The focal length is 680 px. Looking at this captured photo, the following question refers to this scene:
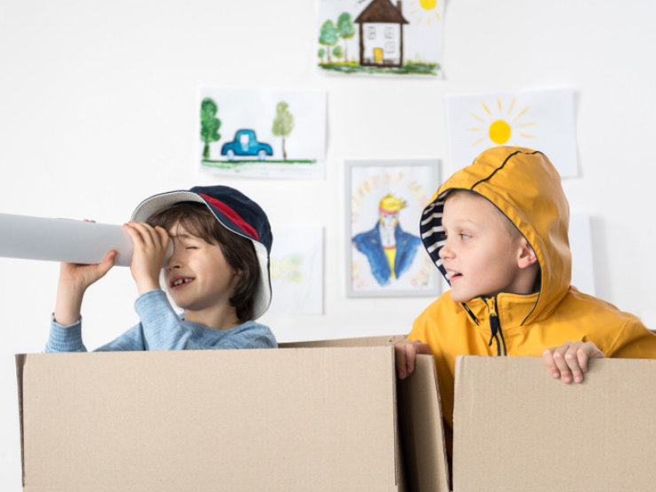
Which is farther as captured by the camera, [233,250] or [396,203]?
[396,203]

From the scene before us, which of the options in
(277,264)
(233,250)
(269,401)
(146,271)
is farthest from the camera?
(277,264)

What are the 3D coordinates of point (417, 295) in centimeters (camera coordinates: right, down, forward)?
(22, 12, 169)

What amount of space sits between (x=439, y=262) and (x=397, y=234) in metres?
0.32

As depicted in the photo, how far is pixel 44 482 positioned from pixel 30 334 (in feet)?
3.55

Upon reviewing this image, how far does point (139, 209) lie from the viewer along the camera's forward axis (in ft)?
3.73

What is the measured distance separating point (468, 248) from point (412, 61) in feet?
2.63

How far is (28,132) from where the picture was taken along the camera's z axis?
1.67m

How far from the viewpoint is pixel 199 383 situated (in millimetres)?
653

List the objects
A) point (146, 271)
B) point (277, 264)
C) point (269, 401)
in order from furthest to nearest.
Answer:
point (277, 264)
point (146, 271)
point (269, 401)

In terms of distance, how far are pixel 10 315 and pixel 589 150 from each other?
1.48 metres

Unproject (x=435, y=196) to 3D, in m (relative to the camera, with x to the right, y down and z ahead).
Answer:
(0.17, -0.08, 1.08)

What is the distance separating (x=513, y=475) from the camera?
63cm

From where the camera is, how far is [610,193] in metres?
1.70

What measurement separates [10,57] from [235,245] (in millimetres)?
941

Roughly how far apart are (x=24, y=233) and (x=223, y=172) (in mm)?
941

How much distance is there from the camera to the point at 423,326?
109 cm

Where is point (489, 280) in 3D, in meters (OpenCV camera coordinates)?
(0.24, 0.05, 1.02)

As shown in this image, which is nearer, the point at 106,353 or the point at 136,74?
the point at 106,353

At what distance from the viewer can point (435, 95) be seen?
1.70m

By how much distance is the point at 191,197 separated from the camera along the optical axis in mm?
1138

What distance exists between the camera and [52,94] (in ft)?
5.51
